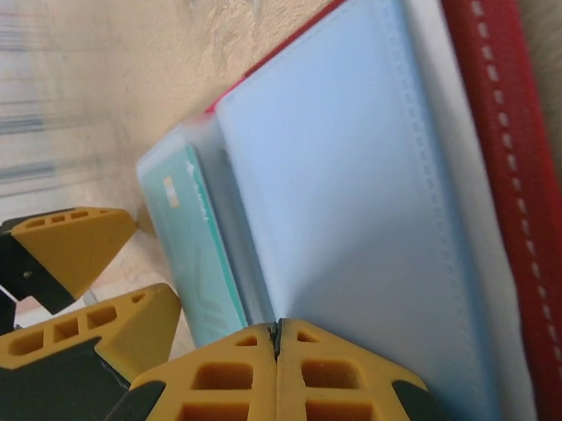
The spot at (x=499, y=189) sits 5.4 cm from the camera.
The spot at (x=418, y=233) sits 6.2 cm from the camera.
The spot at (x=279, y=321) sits 8.9 cm from the camera.
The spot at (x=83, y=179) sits 35.6 cm from the camera.
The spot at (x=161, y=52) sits 14.0 cm from the camera.
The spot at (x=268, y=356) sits 7.2 cm from the camera.
